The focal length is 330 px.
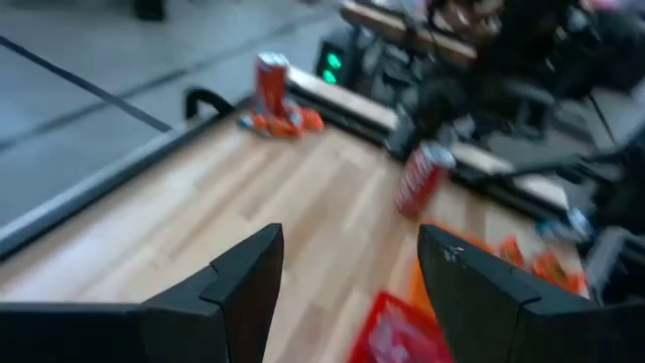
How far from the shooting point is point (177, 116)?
79.79 inches

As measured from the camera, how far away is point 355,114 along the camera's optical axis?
0.773m

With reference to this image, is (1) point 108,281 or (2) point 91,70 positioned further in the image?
(2) point 91,70

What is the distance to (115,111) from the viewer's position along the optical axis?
1.919m

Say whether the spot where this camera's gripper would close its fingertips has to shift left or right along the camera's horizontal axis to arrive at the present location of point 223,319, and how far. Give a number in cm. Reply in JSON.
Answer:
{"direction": "left", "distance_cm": 2.8}

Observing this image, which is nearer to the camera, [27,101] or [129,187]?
[129,187]

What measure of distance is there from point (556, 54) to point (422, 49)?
1.944 feet

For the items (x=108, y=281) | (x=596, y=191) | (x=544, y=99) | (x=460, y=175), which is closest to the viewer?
(x=108, y=281)

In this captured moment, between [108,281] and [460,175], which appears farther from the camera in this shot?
[460,175]

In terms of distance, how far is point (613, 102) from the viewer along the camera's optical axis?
3.811m

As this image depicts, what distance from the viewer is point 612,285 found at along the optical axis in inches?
25.72

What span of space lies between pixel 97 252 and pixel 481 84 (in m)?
0.644

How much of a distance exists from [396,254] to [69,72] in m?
2.504

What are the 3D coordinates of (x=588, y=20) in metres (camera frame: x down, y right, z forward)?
(-0.647, 1.043, 1.279)

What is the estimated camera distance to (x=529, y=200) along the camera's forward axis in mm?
684

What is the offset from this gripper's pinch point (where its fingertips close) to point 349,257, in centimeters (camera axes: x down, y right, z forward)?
(9.0, 2.7, 37.8)

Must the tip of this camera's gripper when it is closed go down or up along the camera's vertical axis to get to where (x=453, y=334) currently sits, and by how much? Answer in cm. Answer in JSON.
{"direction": "down", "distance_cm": 2.0}

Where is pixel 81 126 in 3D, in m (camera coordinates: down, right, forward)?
(-0.314, -1.326, 1.761)

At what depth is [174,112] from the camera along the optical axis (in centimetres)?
204.4

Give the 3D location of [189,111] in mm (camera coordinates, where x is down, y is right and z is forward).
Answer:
(-147, -272, 659)

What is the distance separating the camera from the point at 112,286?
14.79 inches

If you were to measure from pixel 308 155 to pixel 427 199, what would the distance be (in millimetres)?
238

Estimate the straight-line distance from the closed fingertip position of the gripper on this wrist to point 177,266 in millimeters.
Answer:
372

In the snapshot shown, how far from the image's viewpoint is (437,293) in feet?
0.299

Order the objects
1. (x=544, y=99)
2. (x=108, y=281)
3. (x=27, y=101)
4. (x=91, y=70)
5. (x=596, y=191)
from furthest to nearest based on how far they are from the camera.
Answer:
(x=91, y=70), (x=27, y=101), (x=544, y=99), (x=596, y=191), (x=108, y=281)

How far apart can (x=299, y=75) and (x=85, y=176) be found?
50.44 inches

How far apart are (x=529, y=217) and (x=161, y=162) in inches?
27.90
